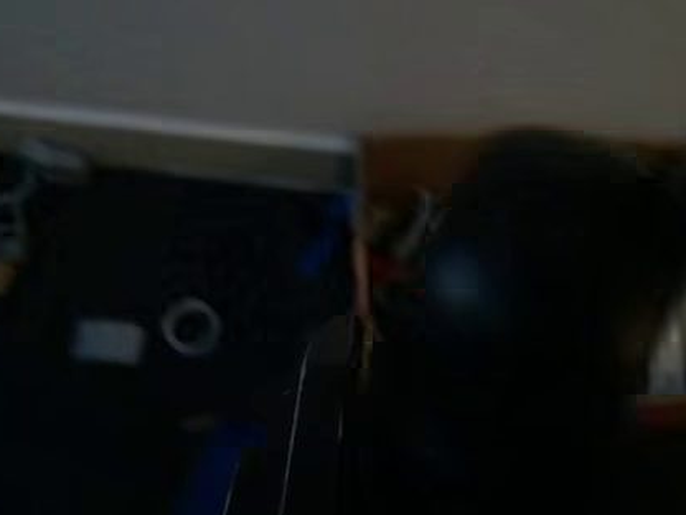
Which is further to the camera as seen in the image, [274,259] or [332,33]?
[274,259]

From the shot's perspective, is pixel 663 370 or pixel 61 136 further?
pixel 61 136

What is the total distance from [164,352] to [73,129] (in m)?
0.260

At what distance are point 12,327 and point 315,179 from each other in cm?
34.2

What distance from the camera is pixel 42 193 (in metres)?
0.752

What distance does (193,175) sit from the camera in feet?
2.520

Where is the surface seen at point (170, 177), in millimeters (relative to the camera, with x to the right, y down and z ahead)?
(-196, -92, 767)

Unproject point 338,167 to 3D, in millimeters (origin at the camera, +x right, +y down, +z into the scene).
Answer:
(-5, -98, 724)

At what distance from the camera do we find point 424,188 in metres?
0.674

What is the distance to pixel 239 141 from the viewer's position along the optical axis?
0.703 m

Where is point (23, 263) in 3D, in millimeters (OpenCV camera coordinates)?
(-335, 5, 721)

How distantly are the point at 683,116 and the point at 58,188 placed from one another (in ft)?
2.157

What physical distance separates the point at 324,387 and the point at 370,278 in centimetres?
54.9

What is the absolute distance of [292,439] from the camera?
7.0 cm

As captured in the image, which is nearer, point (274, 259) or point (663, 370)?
point (663, 370)

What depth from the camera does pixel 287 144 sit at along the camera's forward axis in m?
0.699

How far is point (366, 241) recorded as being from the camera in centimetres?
58.6

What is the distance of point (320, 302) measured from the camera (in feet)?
2.314

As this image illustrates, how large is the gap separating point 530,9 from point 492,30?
0.118 ft

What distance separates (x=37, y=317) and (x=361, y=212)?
35.3 centimetres

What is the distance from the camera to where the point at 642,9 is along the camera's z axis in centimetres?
50.4
